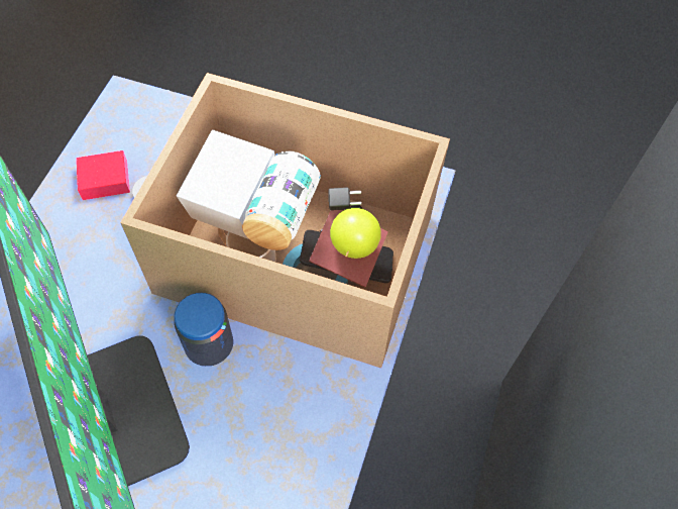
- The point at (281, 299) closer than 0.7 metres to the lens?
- No
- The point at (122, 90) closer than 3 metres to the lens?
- Yes
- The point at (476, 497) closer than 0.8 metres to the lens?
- No
